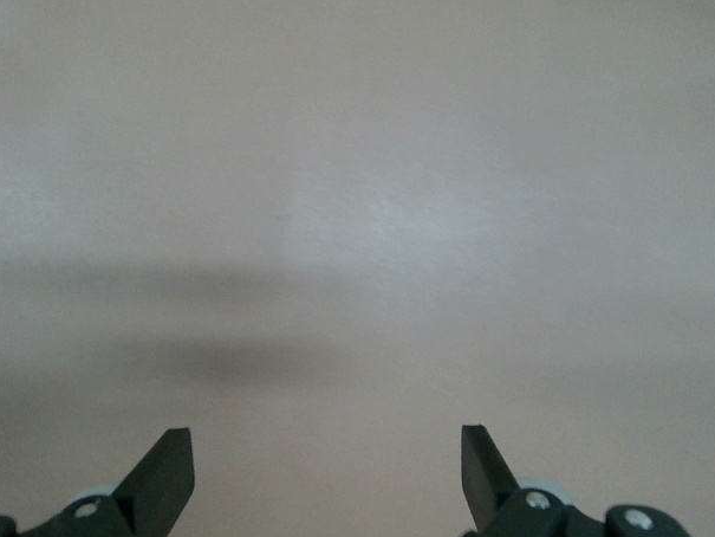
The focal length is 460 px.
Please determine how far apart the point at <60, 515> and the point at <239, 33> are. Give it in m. 0.414 m
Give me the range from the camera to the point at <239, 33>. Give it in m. 0.414 m
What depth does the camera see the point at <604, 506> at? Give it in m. 0.464 m
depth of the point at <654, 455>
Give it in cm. 46.6 cm
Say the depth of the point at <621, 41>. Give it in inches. 17.3 in
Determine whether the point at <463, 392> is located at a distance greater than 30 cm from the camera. yep
